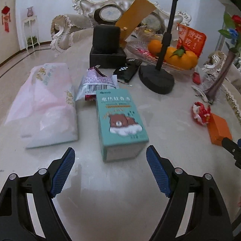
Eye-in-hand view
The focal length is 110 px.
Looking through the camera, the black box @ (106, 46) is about 26.2 centimetres away.
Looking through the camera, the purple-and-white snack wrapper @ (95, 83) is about 18.1 centimetres away.
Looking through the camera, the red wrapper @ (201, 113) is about 20.1 centimetres away.
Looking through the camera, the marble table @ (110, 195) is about 11.4 centimetres away.
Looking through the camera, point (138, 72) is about 29.5 centimetres away.
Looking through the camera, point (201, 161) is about 15.8 centimetres away.
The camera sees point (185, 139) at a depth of 18.5 centimetres.
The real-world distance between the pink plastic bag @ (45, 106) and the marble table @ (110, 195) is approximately 12.7 centimetres.
